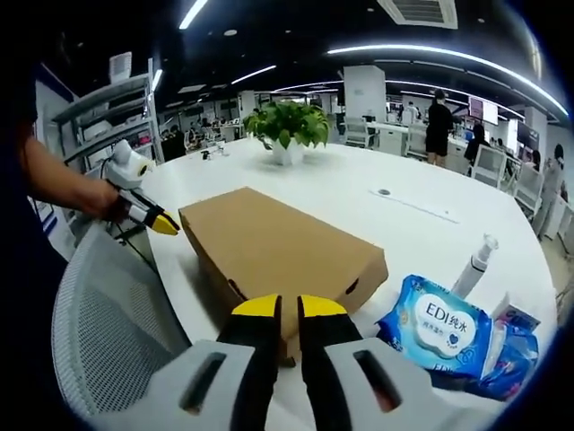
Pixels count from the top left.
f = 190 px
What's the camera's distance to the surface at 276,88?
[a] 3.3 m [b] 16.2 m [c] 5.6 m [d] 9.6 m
c
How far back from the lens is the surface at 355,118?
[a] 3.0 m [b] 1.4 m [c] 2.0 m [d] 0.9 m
a
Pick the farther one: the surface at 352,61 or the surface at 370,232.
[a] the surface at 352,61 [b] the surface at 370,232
a
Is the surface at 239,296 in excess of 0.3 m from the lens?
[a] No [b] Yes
a
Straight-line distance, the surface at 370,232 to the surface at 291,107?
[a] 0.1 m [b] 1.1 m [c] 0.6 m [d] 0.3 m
c
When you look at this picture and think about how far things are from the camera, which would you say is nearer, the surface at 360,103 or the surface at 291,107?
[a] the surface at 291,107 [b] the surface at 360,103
a
